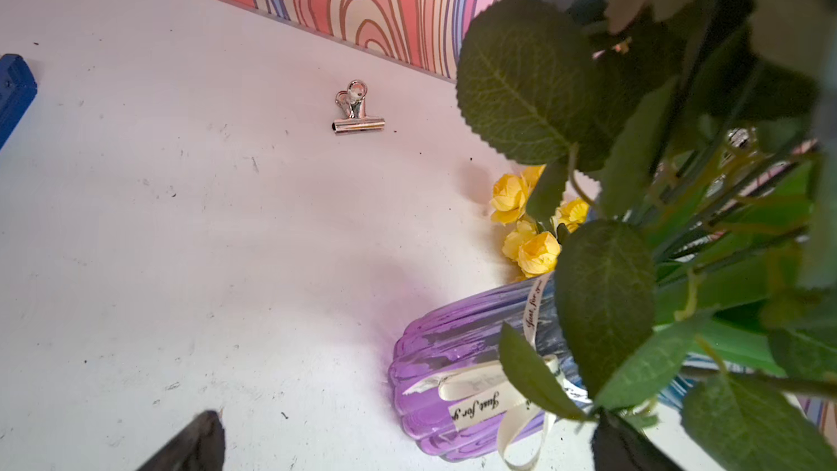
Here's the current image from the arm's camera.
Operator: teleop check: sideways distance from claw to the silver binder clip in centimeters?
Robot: 6.2 cm left
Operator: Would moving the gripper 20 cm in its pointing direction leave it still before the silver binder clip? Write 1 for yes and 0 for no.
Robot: 1
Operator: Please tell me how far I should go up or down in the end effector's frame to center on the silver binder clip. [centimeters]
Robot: 1.0 cm up
